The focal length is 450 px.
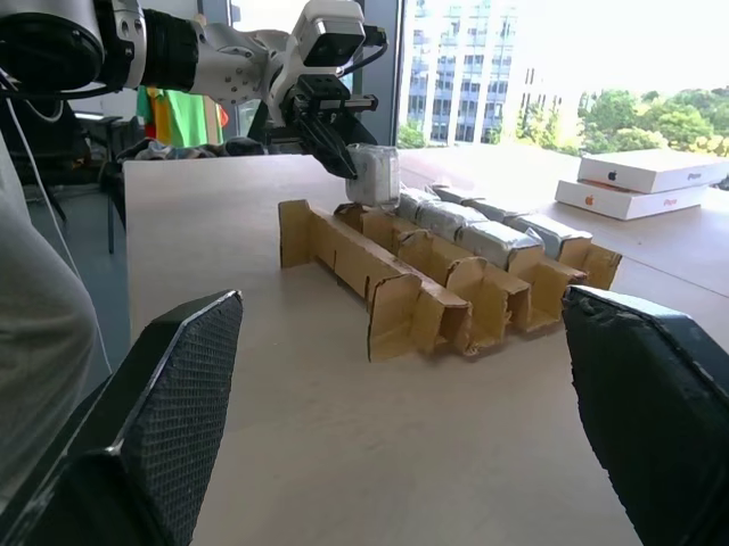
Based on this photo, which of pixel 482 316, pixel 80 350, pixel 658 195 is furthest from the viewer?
pixel 80 350

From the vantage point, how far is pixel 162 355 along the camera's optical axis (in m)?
0.067

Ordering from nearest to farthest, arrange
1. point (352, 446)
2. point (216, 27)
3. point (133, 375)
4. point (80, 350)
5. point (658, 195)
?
point (133, 375) < point (352, 446) < point (216, 27) < point (658, 195) < point (80, 350)

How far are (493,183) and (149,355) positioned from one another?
2.031 feet

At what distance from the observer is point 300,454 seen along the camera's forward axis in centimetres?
17.5

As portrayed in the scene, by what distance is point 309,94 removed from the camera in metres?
0.338

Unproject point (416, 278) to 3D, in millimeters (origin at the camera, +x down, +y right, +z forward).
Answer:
(3, 30, 232)

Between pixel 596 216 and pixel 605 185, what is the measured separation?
0.141ft

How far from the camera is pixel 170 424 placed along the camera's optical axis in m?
0.065

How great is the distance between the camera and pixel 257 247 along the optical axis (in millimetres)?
371

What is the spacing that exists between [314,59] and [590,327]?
1.033 ft

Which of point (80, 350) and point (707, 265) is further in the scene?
point (80, 350)

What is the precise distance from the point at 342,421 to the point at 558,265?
167mm

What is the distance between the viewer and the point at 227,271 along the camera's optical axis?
0.328m

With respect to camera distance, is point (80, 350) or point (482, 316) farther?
point (80, 350)

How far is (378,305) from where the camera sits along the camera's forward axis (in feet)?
0.745

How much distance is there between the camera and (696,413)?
0.060m

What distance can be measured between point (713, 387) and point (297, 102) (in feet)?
1.089

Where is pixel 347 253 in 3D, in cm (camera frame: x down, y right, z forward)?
(-1.3, -0.7, 30.1)

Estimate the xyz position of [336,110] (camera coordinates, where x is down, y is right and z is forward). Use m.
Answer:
(-0.127, -0.017, 0.354)

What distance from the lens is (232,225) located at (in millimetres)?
413

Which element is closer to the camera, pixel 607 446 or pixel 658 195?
pixel 607 446
